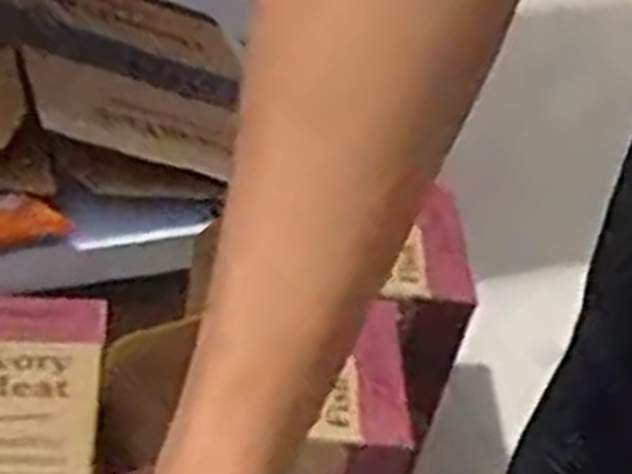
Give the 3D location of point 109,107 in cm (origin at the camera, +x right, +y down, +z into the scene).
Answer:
(-13.2, -8.3, 70.8)

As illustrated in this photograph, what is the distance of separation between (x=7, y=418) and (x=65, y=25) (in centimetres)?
29.8

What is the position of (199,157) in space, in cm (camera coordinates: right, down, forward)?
(-7.5, -5.1, 71.8)

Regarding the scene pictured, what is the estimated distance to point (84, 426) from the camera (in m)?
0.61

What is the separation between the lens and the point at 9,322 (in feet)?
2.16

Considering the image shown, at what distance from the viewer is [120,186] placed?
69.2cm

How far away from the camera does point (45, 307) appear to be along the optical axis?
2.209 feet

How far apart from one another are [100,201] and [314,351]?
39.7 cm

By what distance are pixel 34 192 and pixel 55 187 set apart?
1.4cm

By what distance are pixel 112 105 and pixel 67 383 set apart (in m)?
0.19

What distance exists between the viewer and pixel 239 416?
1.028 ft

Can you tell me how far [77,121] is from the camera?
2.235 ft

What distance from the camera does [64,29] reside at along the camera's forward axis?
0.77m

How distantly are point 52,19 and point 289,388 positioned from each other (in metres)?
0.52

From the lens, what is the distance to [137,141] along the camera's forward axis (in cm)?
70.0

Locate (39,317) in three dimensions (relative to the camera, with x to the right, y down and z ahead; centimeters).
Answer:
(-16.8, 4.9, 66.6)

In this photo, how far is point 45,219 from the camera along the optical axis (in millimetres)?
678
